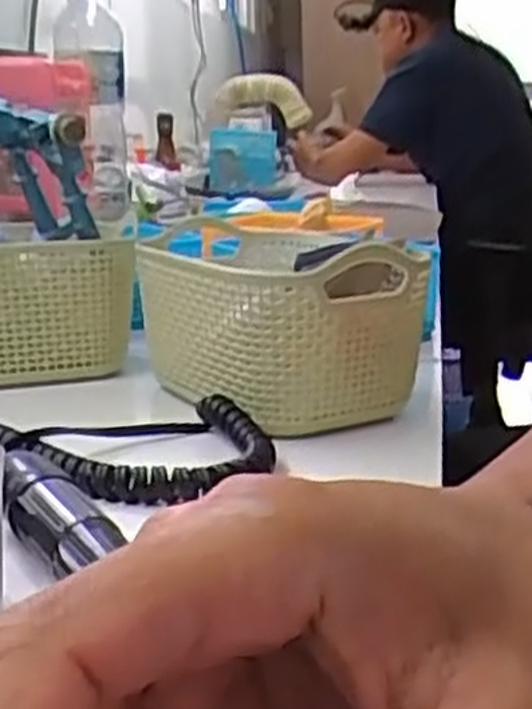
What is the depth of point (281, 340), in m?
0.475
